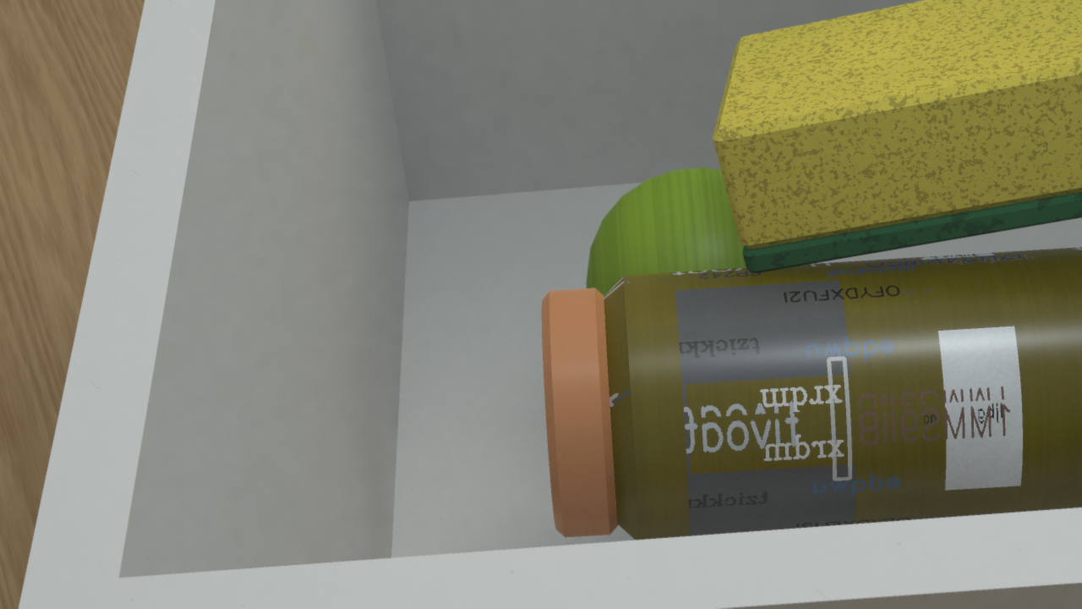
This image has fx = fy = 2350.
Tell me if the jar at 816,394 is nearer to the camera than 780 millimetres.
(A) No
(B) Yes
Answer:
B
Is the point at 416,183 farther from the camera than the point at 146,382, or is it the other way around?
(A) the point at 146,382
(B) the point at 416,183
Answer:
B
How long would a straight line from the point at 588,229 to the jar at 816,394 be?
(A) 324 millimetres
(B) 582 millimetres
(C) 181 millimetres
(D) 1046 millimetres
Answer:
C
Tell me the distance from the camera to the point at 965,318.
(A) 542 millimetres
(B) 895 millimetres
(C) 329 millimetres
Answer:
A
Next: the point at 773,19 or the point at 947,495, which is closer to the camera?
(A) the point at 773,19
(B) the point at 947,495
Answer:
B
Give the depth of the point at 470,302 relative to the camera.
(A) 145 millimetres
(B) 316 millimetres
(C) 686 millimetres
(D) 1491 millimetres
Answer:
C
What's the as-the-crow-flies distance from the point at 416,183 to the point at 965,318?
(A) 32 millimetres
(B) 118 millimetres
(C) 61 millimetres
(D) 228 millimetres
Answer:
D
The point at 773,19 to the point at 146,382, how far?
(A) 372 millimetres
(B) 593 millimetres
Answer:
A
